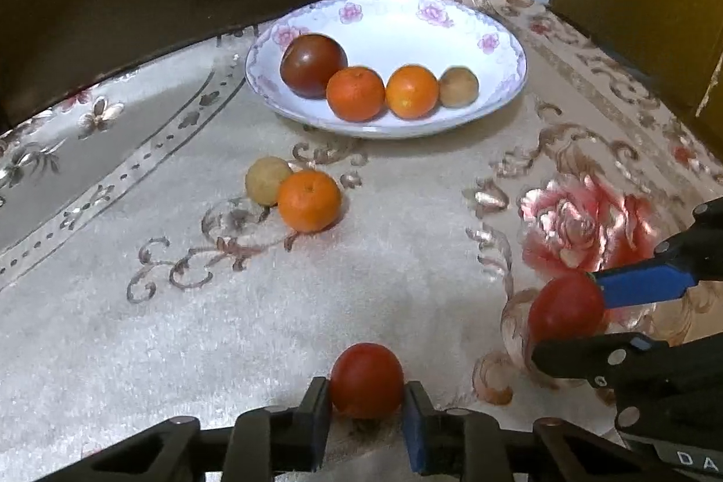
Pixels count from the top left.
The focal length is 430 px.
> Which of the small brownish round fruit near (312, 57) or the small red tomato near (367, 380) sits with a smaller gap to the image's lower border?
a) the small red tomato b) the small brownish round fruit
a
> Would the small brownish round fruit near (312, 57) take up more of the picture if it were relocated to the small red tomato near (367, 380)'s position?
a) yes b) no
a
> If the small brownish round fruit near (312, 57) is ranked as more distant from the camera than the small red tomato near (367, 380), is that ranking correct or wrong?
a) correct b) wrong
a
